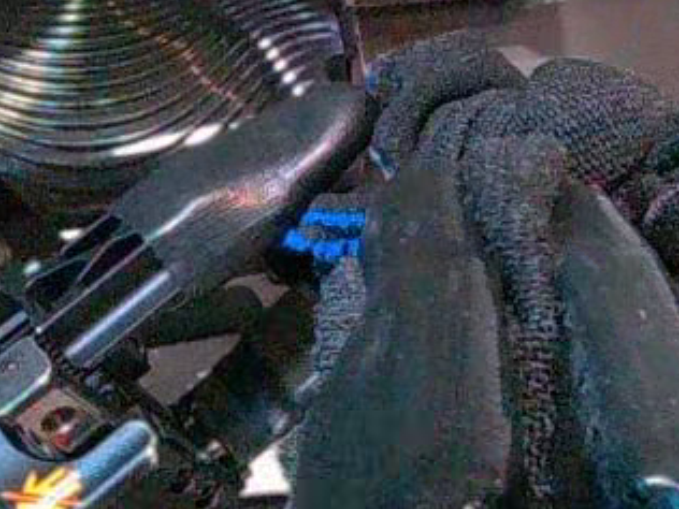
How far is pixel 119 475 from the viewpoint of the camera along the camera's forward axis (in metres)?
0.153

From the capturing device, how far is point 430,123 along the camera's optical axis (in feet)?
0.378

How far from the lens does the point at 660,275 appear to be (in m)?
0.071

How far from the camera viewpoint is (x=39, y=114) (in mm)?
694

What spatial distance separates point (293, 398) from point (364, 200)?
63mm

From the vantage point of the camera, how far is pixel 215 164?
151mm

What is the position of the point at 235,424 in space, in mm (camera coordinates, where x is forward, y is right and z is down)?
(187, -21, 34)

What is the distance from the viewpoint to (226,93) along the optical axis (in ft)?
2.365

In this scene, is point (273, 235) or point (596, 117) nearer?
point (596, 117)

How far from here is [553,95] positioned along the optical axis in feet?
0.338

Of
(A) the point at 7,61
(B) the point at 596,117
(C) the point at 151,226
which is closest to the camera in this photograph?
(B) the point at 596,117

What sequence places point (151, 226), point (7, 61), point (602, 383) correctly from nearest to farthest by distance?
point (602, 383), point (151, 226), point (7, 61)

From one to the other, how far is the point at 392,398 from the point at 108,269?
9.9 cm

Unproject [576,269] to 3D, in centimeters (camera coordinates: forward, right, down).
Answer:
(7.0, 1.9, 0.1)

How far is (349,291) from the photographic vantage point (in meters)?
0.097

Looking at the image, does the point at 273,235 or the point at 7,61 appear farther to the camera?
the point at 7,61

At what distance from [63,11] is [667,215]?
0.680 metres

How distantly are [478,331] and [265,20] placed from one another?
700mm

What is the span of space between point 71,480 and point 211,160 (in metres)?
0.058

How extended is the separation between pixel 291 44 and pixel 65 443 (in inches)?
24.23

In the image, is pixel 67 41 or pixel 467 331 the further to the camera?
pixel 67 41

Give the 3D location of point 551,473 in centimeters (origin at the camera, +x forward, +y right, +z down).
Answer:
(6.3, 1.5, 1.6)

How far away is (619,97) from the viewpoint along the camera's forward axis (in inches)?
4.03
